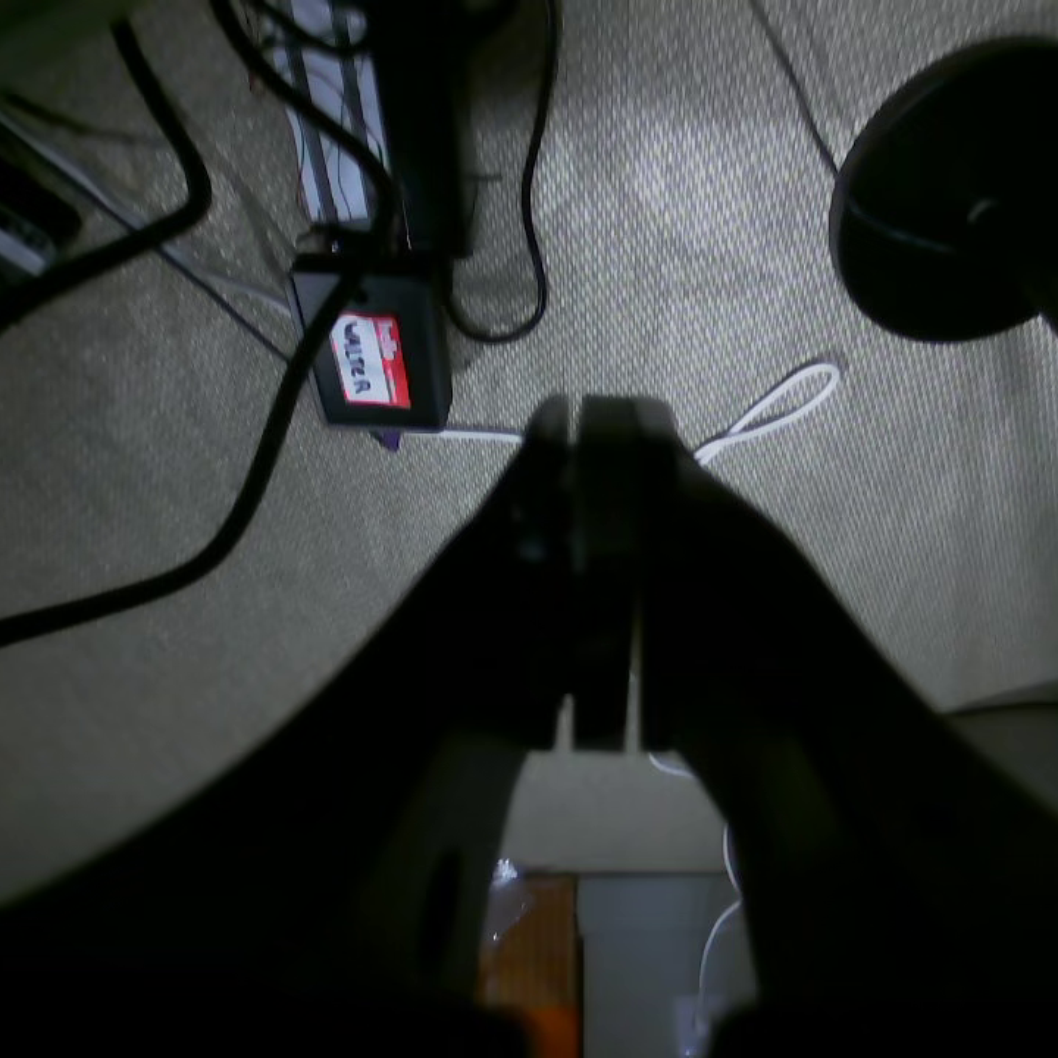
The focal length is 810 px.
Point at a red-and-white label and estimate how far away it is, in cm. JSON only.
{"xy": [369, 357], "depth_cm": 59.8}
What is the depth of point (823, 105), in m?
0.54
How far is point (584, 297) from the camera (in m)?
0.64
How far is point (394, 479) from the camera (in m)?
0.76
